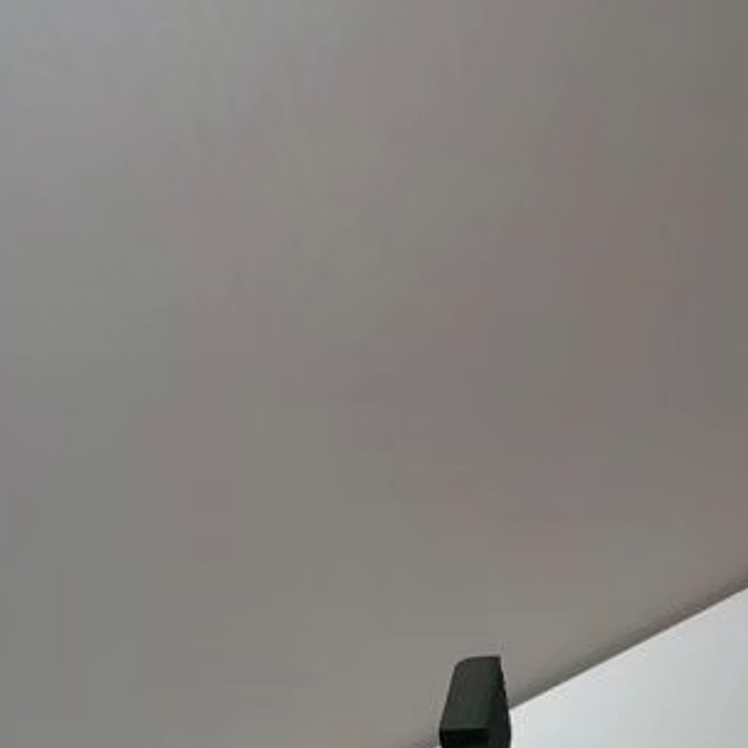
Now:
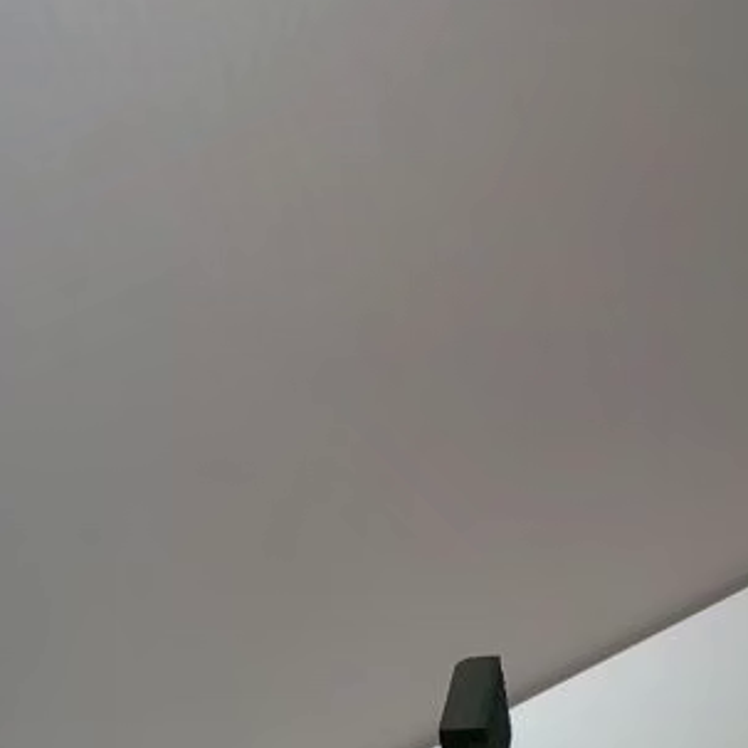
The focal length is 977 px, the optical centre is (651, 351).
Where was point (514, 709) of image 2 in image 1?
[515, 709]
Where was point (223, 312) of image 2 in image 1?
[225, 313]
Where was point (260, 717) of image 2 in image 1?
[263, 717]
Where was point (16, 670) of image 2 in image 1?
[19, 670]
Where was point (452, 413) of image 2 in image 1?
[454, 414]
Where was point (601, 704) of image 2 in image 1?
[602, 704]
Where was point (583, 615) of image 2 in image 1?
[585, 616]
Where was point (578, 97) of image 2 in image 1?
[580, 98]
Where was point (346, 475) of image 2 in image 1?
[349, 475]
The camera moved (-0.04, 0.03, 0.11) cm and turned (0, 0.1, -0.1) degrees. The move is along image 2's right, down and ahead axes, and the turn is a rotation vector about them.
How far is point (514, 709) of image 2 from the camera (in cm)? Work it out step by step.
Same point in image 1: (515, 709)
Lens distortion: small
Without the rotation = (515, 709) rotated by (0, -0.1, 0.1) degrees = (513, 709)
Disparity in x = 513 - 514 = -1 px, too small to triangulate
Depth by eye ≈ 56.1 cm
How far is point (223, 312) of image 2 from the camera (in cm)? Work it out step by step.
Same point in image 1: (225, 313)
Lens distortion: small
Without the rotation = (225, 313) rotated by (0, -0.1, 0.1) degrees = (223, 312)
Disparity in x = 223 - 223 = 0 px, too small to triangulate
Depth by eye ≈ 47.7 cm
